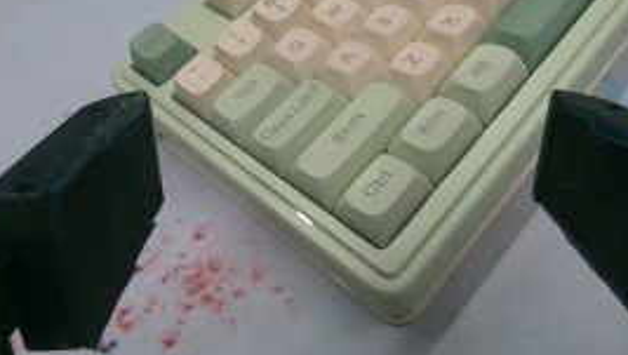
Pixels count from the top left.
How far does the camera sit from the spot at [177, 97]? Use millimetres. About 176 mm
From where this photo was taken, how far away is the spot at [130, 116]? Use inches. About 3.7 in
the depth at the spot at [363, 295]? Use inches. About 5.4 in
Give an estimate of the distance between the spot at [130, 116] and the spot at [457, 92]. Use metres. About 0.090 m
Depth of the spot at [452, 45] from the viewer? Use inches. About 6.0 in
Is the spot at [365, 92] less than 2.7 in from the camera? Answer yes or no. No
